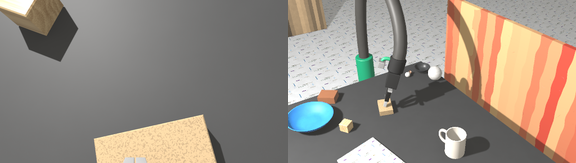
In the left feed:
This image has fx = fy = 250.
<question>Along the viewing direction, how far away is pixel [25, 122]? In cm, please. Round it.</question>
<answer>around 21 cm</answer>
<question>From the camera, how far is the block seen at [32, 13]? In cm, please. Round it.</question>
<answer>around 21 cm</answer>
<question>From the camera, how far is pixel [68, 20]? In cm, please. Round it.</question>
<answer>around 23 cm</answer>
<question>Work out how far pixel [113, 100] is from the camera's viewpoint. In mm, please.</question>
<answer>around 204 mm</answer>
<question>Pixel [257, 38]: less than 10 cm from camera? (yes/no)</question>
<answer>no</answer>
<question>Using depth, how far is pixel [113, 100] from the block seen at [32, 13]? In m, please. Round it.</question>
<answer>around 0.10 m</answer>
